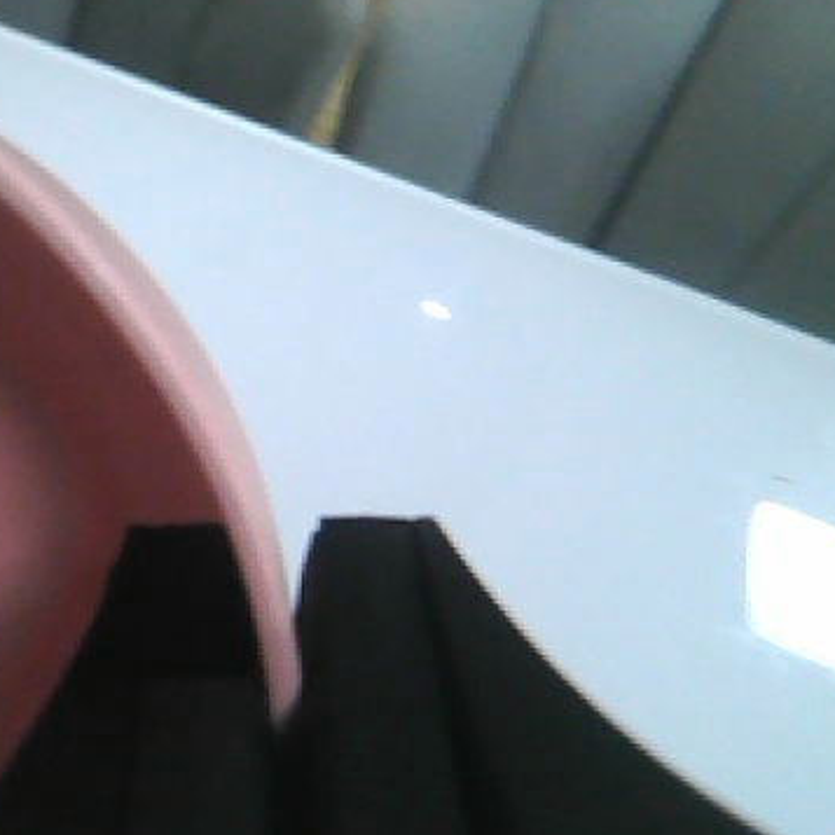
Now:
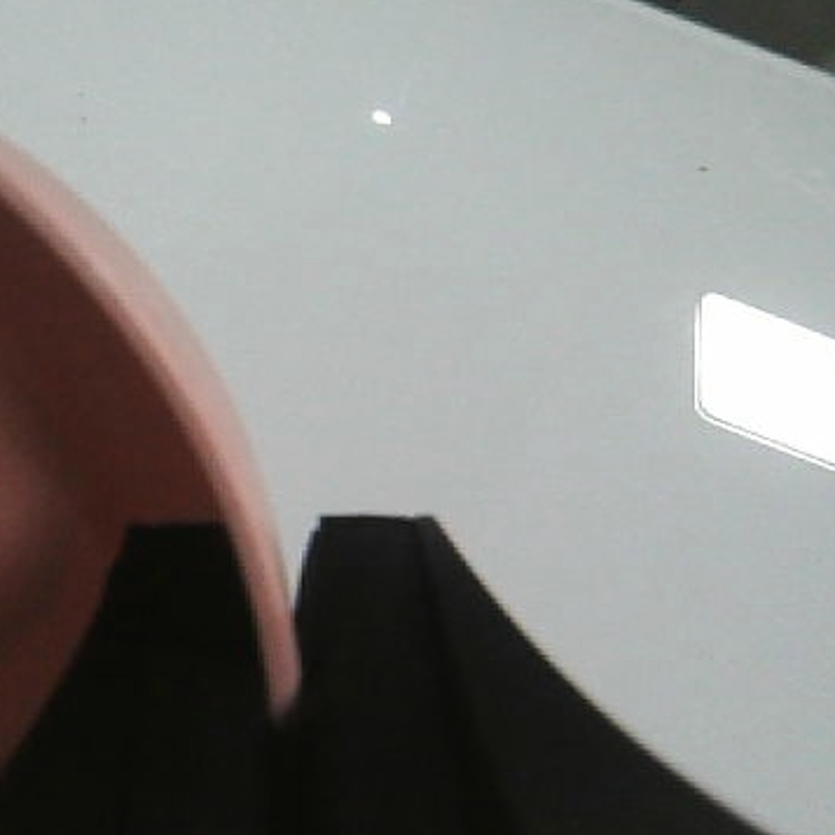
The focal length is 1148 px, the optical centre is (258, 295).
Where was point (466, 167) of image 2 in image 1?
[556, 482]
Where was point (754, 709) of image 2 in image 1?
out of view
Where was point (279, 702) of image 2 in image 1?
on the gripper
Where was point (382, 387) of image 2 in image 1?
hidden
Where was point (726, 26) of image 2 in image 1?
[802, 306]
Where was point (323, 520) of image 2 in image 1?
on the gripper
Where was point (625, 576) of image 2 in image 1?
out of view
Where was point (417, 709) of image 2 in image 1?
on the gripper
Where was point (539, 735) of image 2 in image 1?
on the gripper
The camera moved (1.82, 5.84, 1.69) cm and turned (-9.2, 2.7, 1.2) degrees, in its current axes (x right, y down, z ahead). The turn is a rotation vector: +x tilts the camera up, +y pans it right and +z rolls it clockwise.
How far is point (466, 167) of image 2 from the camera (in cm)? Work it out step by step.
Match in image 1: (556, 482)
Lens distortion: small
With the camera's turn undone = (556, 482) rotated by (9.2, -2.7, -1.2) degrees = (497, 289)
Parallax in y = 289 - 167 = 122 px
Pixels from centre = 289 - 295 = -6 px
Depth = (focal length × move down - pixels from centre × move ahead) / parallax = (1148 × 5.84 - (-6) × 1.69) / 122 = (6704.32 - (-10.14)) / 122 = 6714.46 / 122 = 55.0 cm
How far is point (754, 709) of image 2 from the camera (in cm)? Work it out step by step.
Match in image 1: out of view, so can't triangulate
Estimated depth ≈ 40.2 cm
